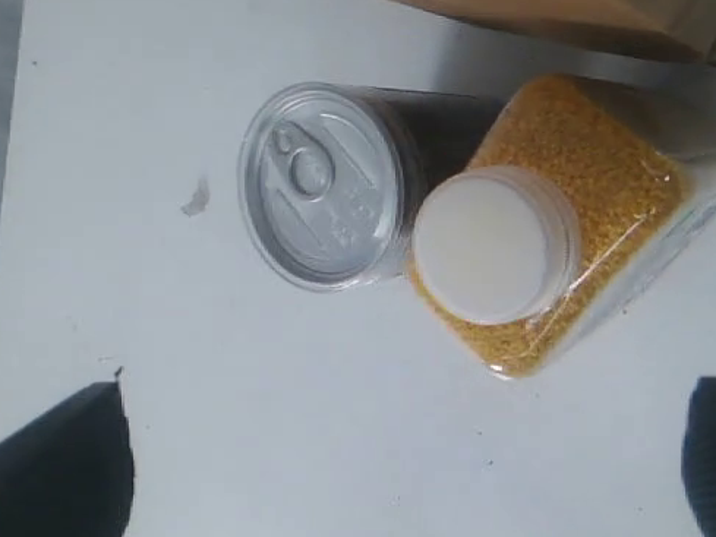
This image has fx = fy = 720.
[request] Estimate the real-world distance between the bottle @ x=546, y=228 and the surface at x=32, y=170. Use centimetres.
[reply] roughly 51.9 centimeters
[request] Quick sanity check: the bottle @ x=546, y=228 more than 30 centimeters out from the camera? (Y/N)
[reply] N
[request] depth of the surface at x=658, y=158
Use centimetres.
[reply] roughly 17.8 centimeters
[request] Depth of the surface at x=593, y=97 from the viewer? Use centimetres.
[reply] roughly 18.8 centimeters
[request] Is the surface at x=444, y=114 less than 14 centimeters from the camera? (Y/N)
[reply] N
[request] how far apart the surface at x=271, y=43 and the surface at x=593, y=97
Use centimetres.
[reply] roughly 26.9 centimeters
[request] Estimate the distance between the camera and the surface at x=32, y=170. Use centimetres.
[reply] roughly 58.5 centimeters
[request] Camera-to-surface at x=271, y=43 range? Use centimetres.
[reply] roughly 41.7 centimeters
